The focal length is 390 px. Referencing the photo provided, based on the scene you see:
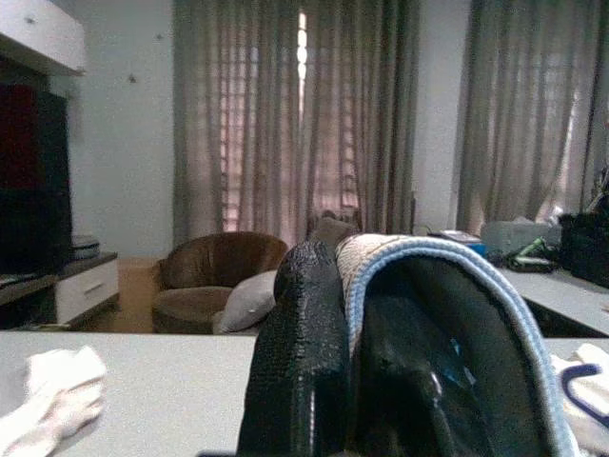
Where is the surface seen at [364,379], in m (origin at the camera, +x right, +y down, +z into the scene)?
(0.009, 0.023, 0.061)

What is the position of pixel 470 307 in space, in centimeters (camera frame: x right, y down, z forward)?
(2.9, 1.3, 6.8)

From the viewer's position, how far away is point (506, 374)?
6.6 cm

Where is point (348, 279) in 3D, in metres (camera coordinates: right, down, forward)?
(0.008, 0.008, 0.070)

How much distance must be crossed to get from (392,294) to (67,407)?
0.553 meters

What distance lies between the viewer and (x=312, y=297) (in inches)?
2.61

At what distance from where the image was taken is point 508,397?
65 millimetres

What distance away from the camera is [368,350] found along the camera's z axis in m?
0.061

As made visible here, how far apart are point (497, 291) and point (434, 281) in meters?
0.011

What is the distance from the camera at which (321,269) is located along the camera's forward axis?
2.91 inches

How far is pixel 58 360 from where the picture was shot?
2.061 feet

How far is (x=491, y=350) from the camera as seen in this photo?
0.222ft

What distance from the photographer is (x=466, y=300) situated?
2.68 inches

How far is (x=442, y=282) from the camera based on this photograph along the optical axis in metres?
0.070

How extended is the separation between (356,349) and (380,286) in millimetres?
14

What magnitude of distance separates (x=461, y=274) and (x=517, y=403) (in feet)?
0.074

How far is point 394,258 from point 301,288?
0.017 m

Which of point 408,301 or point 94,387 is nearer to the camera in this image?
point 408,301
